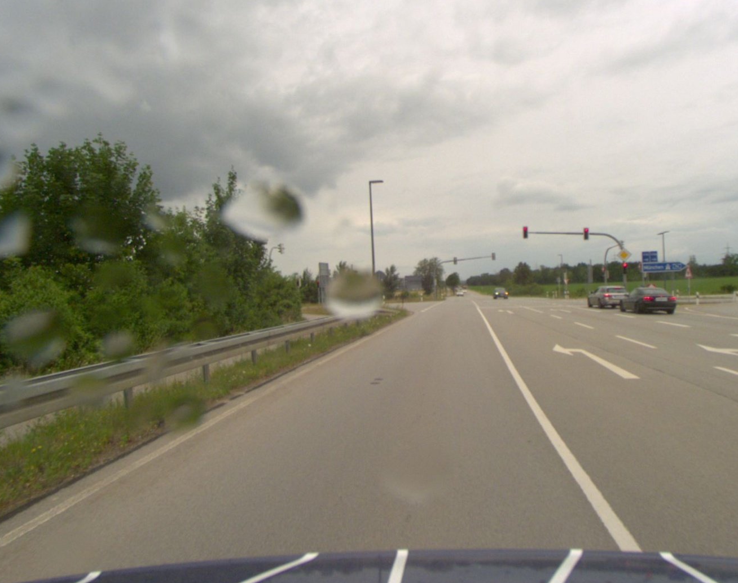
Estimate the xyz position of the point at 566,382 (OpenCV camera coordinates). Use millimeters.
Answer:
(3392, 1550, 8535)

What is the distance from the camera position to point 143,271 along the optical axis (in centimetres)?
1547

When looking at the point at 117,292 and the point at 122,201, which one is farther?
the point at 122,201

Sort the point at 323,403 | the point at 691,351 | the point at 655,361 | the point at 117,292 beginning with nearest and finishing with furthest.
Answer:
the point at 323,403 < the point at 655,361 < the point at 691,351 < the point at 117,292

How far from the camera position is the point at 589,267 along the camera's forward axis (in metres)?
66.4

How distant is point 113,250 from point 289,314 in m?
11.6

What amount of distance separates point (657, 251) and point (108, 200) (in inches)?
1560

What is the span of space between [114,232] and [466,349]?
9793 mm

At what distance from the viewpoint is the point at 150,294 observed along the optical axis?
13612mm

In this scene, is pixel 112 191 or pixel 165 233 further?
pixel 165 233

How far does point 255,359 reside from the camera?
1046 cm

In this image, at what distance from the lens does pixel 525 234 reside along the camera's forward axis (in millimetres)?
41795

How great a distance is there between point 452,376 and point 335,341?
630 cm

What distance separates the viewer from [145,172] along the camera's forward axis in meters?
15.4

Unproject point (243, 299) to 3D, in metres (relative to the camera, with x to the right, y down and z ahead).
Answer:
(-4.74, 0.32, 20.18)

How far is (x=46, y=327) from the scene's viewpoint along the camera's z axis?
423 inches

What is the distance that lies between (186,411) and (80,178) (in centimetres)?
1011

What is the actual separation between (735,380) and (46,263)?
52.3 feet

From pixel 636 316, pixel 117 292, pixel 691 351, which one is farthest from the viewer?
pixel 636 316

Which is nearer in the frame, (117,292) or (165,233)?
(117,292)

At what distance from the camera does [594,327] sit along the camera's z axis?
62.1ft

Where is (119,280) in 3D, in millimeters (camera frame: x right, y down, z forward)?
(-6926, -310, 14932)

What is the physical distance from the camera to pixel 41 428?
4798 millimetres
